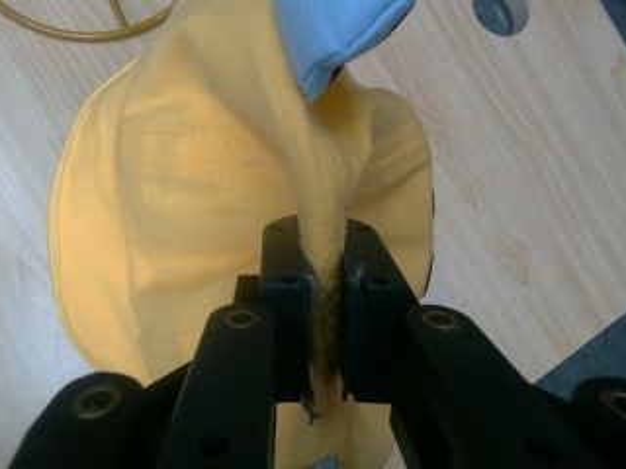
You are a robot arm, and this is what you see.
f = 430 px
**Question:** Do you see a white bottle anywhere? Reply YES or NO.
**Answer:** NO

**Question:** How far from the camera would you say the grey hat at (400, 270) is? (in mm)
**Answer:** not in view

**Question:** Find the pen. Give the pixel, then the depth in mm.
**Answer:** no pen in view

**Question:** What distance separates the yellow hat at (180, 176) from the camera? (in mm)
**Answer:** 134

